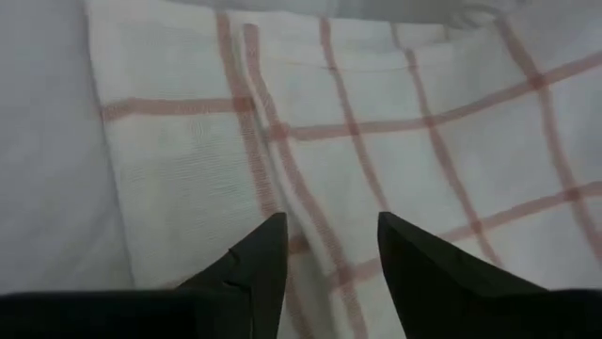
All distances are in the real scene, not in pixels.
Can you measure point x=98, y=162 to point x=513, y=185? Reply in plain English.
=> Best guess: 19.4 centimetres.
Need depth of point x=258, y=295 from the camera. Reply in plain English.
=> Point x=258, y=295 sits about 6.8 centimetres away.
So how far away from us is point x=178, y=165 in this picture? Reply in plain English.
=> Estimated at 11.3 centimetres.
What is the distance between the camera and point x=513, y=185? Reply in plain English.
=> Roughly 16.5 centimetres from the viewpoint.
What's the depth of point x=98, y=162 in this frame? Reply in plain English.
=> 10.1 centimetres, roughly.
